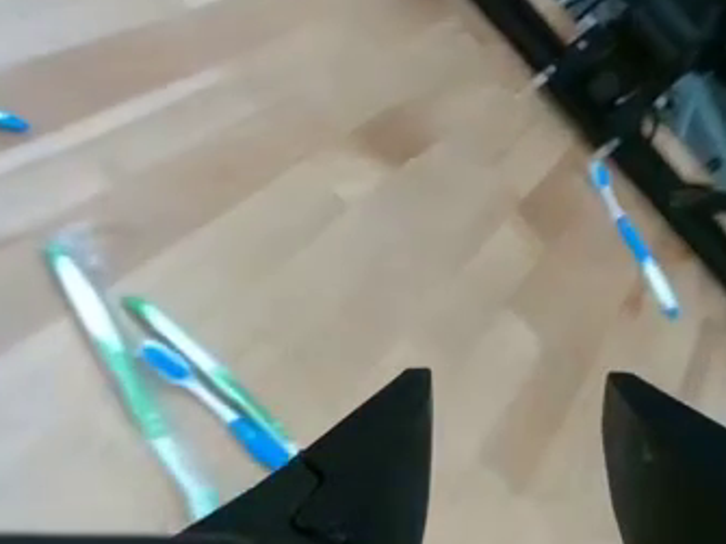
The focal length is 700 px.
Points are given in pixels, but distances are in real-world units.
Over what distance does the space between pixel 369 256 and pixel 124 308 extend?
178 mm

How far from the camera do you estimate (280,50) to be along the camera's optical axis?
22.38 inches

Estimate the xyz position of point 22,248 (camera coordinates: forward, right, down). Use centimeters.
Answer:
(39.1, -17.6, -1.2)

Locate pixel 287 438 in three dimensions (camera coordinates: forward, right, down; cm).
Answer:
(41.2, -4.2, 9.6)

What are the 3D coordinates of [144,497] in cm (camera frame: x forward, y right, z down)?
(36.1, -10.7, 11.2)

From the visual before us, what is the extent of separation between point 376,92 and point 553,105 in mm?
253

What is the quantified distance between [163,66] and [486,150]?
29.6 centimetres

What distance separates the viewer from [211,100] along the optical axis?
50.6 centimetres

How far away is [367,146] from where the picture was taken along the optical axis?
56.8 centimetres

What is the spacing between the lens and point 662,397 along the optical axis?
0.297 feet

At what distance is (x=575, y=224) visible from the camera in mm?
675

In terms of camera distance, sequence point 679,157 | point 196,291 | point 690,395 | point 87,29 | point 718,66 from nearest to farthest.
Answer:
point 196,291 → point 87,29 → point 690,395 → point 679,157 → point 718,66

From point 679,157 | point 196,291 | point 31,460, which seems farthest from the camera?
point 679,157

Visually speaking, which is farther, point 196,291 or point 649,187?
point 649,187

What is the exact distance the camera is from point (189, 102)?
49.5cm

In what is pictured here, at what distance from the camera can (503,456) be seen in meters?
0.49

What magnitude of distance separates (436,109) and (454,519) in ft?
1.20

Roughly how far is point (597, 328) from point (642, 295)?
0.329ft

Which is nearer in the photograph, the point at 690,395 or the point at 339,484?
the point at 339,484

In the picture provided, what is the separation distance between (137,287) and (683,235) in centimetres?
61.4

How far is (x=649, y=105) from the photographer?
2.434 ft

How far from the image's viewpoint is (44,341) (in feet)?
1.23

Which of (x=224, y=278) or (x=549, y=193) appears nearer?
(x=224, y=278)
